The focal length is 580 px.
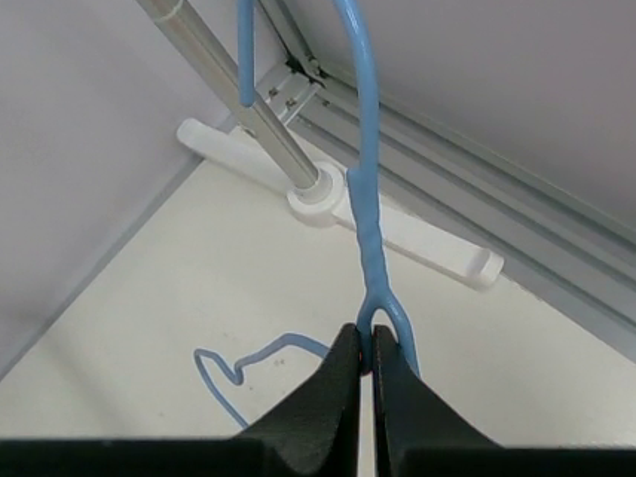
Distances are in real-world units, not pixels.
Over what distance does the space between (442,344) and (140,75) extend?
14.85 inches

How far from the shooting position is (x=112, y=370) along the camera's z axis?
56.9 cm

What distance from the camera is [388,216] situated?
1.682 ft

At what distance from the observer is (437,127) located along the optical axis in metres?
0.582

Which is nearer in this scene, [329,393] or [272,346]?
[329,393]

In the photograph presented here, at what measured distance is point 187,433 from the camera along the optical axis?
20.18 inches

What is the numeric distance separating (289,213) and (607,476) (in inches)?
21.56

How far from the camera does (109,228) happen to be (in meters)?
0.635

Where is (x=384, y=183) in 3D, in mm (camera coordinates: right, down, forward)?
(66, -53, 571)

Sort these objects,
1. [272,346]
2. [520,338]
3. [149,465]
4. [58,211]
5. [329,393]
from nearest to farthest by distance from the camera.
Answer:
[149,465] < [329,393] < [520,338] < [272,346] < [58,211]

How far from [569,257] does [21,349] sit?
548 mm

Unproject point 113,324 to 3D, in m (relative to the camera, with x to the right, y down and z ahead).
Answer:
(-0.201, 0.086, 0.593)

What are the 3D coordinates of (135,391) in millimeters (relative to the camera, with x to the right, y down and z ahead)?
(-168, 143, 550)

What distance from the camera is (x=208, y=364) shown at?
0.535 metres

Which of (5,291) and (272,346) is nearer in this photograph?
(272,346)

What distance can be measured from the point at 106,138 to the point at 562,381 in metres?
0.468

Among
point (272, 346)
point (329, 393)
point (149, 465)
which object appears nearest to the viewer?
point (149, 465)

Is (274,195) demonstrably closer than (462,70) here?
No

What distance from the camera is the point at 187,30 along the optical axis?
0.351 m

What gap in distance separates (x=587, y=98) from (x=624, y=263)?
0.154 m

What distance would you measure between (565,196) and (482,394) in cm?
19.6

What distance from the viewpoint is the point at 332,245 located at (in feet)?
1.780

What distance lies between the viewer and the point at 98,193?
60.9 cm
